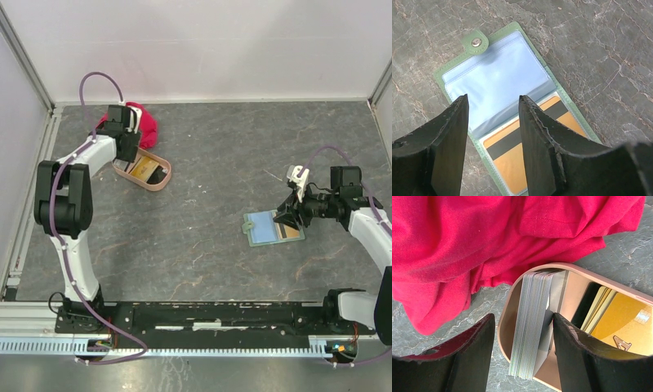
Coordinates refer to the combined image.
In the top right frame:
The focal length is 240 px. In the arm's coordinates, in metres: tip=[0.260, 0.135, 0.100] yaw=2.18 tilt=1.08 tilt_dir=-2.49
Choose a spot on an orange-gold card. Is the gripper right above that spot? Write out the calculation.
Orange-gold card: pixel (503, 161)
Going straight down, the gripper lands at: (501, 106)
Offset right in the picture ≈ 0.001 m
Offset up in the picture ≈ -0.051 m
Picture right, in the arm's axes = (cos(yaw), sin(yaw)) = (cos(2.18), sin(2.18)) = (-0.572, 0.820)
Picture up, in the arm's axes = (-sin(yaw), cos(yaw)) = (-0.820, -0.572)
Move = offset right × picture right + offset up × picture up = 0.001 × (-0.572, 0.820) + (-0.051) × (-0.820, -0.572) = (0.041, 0.030) m
Goal = tip + move = (0.260, 0.135) + (0.041, 0.030) = (0.301, 0.165) m
Length of the move = √(0.041² + 0.030²) = 0.051 m
Lined up (within 0.02 m)? 0.051 ≥ 0.02, so no
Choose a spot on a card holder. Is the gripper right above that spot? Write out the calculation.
Card holder: pixel (506, 72)
Going straight down, the gripper lands at: (501, 106)
Offset right in the picture ≈ 0.004 m
Offset up in the picture ≈ 0.034 m
Picture right, in the arm's axes = (cos(yaw), sin(yaw)) = (cos(2.18), sin(2.18)) = (-0.572, 0.820)
Picture up, in the arm's axes = (-sin(yaw), cos(yaw)) = (-0.820, -0.572)
Move = offset right × picture right + offset up × picture up = 0.004 × (-0.572, 0.820) + 0.034 × (-0.820, -0.572) = (-0.030, -0.016) m
Goal = tip + move = (0.260, 0.135) + (-0.030, -0.016) = (0.230, 0.119) m
Length of the move = √((-0.030)² + (-0.016)²) = 0.034 m
Lined up (within 0.02 m)? 0.034 ≥ 0.02, so no
